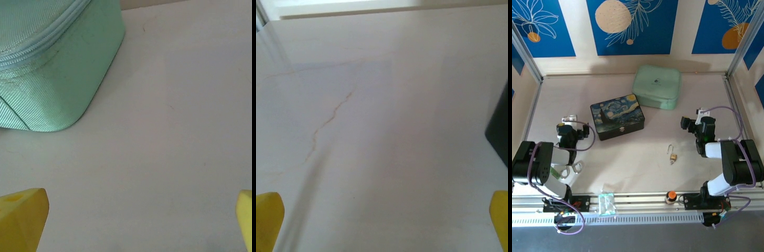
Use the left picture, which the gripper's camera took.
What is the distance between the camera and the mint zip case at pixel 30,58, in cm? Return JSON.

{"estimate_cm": 15.6}

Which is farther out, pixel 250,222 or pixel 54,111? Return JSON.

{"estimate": "pixel 54,111"}

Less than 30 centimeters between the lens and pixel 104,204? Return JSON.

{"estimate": true}

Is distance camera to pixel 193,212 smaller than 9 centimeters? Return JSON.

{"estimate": false}

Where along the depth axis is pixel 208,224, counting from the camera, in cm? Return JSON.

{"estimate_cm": 13.9}

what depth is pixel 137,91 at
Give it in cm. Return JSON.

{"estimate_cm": 23.4}

